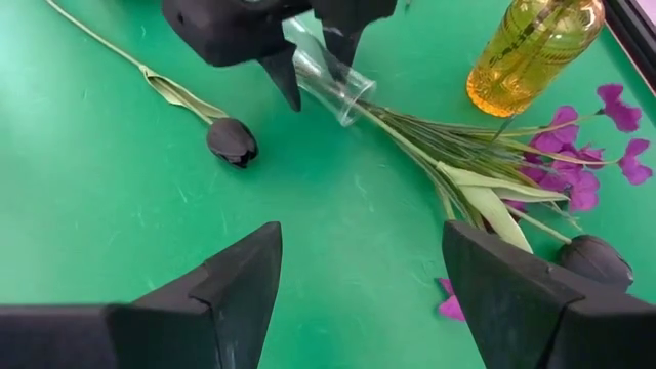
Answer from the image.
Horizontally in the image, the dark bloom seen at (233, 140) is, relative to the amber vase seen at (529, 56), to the left.
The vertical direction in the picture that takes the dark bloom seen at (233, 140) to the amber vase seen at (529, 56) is up.
